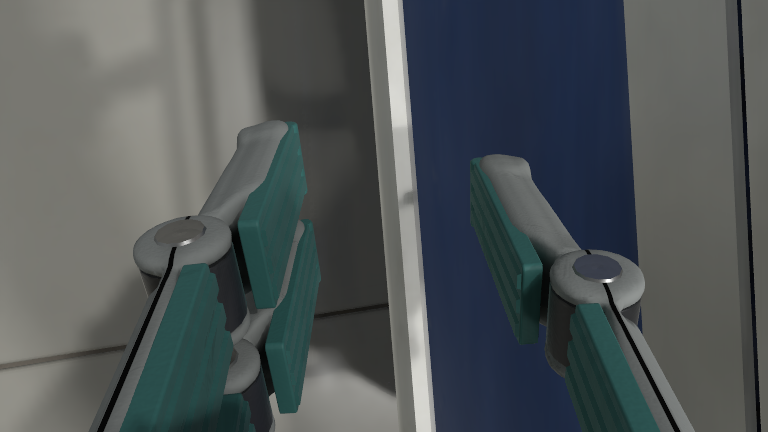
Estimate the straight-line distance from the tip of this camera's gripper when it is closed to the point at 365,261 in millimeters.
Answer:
335

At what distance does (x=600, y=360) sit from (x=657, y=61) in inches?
3.79

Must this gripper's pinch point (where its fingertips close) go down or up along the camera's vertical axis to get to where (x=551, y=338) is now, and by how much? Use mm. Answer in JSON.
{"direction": "down", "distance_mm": 17}

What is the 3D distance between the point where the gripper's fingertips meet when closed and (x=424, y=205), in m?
0.222

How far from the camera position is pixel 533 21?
208 mm

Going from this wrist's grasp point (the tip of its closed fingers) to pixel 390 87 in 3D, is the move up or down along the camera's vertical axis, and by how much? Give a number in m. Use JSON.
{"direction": "up", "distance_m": 0.041}

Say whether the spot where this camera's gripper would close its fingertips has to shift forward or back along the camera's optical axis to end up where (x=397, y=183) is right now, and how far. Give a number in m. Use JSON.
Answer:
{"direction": "forward", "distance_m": 0.041}

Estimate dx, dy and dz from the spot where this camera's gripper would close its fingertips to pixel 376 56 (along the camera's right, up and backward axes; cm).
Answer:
(-0.4, 5.1, -4.3)

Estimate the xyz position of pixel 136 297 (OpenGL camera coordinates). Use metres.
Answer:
(-0.177, -0.058, -0.425)

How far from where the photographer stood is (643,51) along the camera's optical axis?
0.501 feet

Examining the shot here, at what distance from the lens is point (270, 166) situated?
116 mm

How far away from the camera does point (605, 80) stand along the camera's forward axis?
171 mm

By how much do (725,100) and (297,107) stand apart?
1.159 feet

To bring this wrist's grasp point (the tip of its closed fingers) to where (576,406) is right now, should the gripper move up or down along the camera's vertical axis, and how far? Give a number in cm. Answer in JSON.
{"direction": "down", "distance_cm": 2.6}

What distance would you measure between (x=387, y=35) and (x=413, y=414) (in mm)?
112

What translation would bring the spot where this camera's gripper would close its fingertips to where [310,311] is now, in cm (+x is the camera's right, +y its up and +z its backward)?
(-1.9, -1.8, -0.5)

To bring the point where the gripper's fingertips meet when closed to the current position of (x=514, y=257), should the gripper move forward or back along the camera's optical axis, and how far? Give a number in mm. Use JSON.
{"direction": "back", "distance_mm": 25}

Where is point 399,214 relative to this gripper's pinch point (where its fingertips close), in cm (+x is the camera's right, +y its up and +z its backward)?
(0.3, 0.4, -4.1)

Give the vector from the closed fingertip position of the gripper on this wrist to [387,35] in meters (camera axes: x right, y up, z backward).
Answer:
(-0.001, 0.056, -0.038)

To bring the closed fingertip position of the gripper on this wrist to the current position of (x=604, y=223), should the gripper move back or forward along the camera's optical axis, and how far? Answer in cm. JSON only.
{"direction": "forward", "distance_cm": 4.5}
